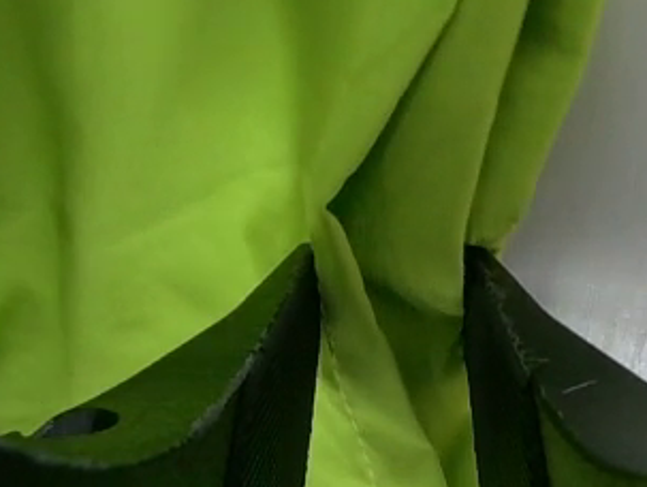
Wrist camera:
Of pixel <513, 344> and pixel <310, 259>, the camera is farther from pixel <310, 259>.
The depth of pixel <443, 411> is 0.157 m.
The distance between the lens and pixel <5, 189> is 0.192 m.
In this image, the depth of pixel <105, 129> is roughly 0.173 m.
